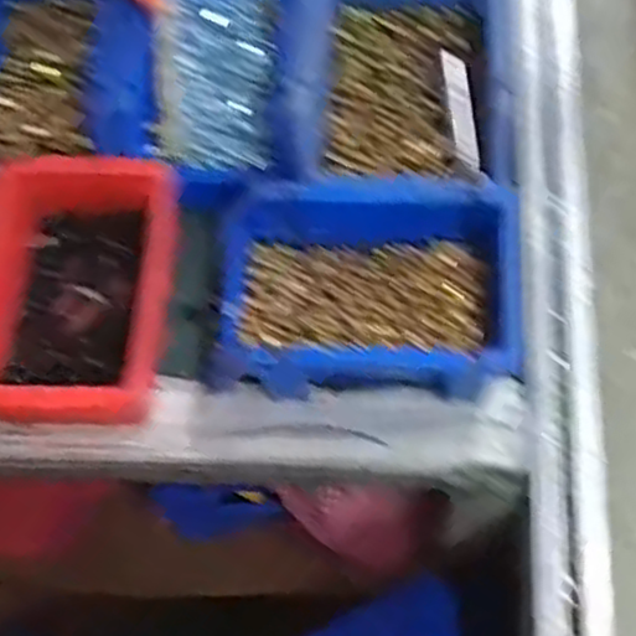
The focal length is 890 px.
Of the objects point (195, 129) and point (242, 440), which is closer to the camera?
point (242, 440)

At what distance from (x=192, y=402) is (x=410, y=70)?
258mm

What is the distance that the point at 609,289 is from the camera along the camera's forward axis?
1.793ft

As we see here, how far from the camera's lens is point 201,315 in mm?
537

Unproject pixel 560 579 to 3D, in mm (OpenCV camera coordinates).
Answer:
(134, 144, 477)

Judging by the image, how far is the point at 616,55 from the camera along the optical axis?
636 mm

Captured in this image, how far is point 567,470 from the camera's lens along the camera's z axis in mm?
499

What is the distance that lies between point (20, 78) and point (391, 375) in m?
0.305

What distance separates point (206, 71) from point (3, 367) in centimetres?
21.3

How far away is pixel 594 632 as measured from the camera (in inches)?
18.21

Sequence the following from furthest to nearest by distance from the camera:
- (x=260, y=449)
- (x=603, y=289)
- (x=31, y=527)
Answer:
(x=31, y=527) → (x=603, y=289) → (x=260, y=449)

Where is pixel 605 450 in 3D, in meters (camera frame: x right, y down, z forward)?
(0.168, 0.078, 0.505)

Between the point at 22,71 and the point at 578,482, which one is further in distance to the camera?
the point at 22,71

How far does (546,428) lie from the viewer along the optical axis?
20.17 inches

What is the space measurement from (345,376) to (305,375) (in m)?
0.022

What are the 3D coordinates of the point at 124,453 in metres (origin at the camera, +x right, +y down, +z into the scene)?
(-0.103, 0.073, 0.496)

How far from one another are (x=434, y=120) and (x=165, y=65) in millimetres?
163

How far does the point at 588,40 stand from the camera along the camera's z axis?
641 mm

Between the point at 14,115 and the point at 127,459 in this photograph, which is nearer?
the point at 127,459

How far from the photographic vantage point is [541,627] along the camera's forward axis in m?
0.469

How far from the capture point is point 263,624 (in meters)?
0.809

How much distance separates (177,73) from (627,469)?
1.160 feet

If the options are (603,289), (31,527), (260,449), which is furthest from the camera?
(31,527)
